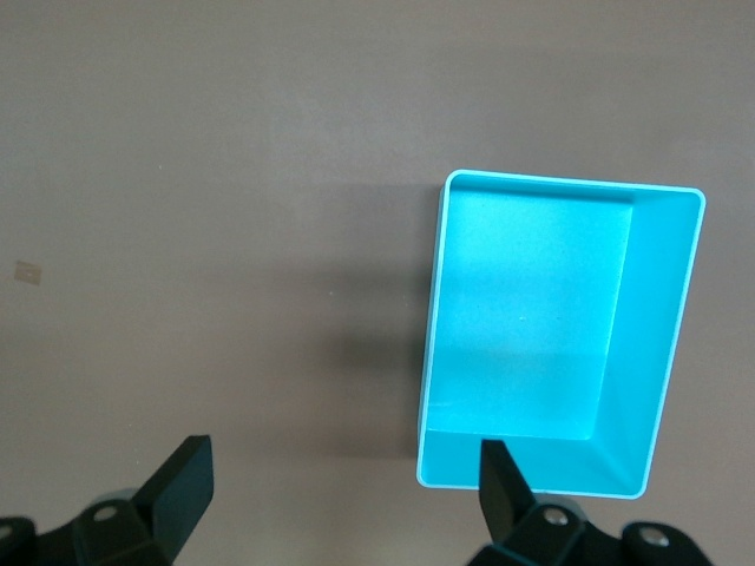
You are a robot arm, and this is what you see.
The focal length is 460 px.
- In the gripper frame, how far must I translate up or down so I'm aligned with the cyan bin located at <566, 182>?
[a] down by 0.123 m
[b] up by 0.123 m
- [b] up by 0.123 m
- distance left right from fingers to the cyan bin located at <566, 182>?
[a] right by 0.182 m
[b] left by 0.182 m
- [a] right by 0.182 m
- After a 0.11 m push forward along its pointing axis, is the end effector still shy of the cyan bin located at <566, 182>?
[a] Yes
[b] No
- [a] Yes
